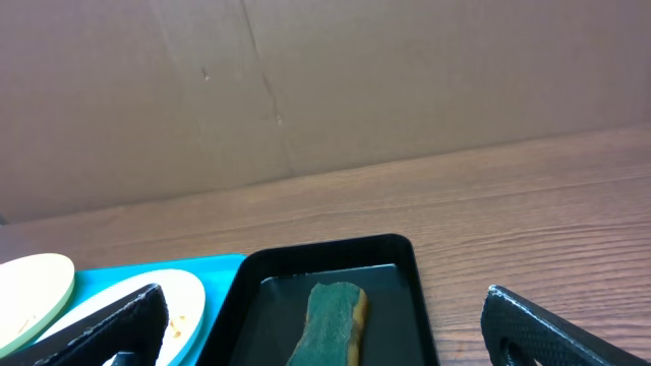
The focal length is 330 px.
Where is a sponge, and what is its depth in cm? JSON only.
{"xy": [329, 344], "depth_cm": 26.1}
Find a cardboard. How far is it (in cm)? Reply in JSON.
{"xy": [175, 98], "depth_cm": 60.5}
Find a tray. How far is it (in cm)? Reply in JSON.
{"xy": [258, 325], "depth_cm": 32.9}
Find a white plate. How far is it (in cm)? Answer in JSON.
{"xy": [181, 286], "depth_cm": 38.4}
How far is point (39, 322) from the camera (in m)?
0.386
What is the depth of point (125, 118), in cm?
63.5
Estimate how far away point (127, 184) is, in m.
0.713
